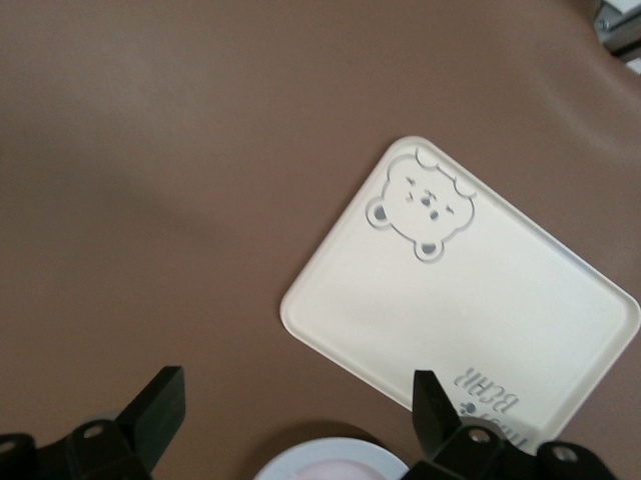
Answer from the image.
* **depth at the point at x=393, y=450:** 478 mm
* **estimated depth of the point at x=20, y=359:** 438 mm
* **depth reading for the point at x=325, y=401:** 467 mm
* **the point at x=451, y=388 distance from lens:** 472 mm
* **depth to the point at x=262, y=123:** 426 mm
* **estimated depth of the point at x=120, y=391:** 450 mm
